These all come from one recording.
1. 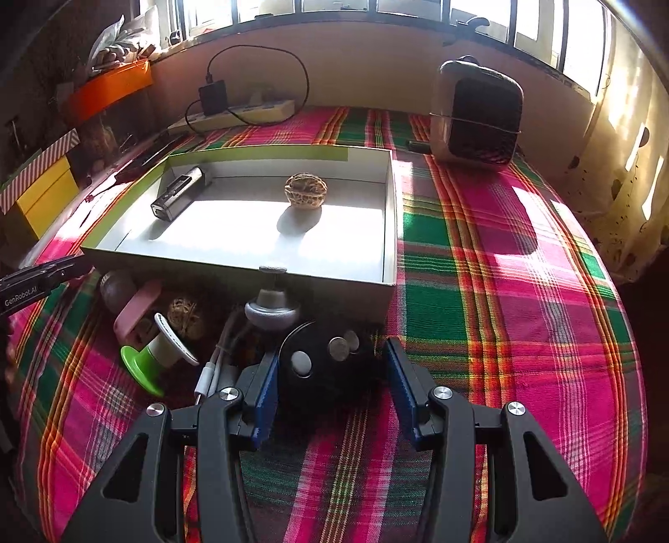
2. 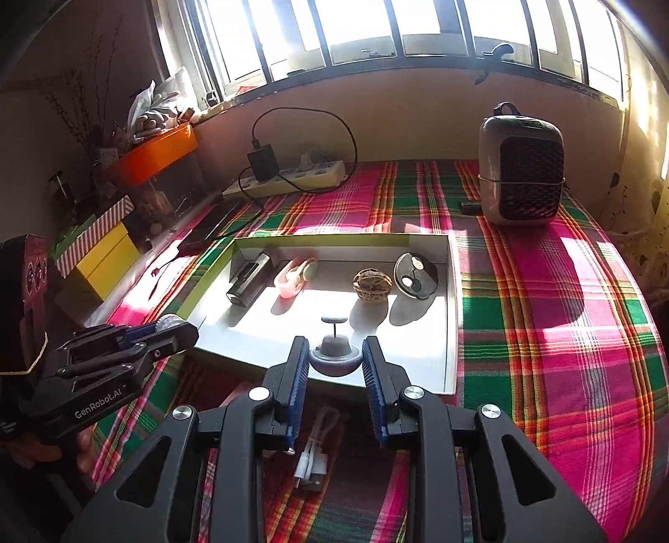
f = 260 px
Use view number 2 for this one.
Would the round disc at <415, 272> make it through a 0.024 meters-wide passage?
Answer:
No
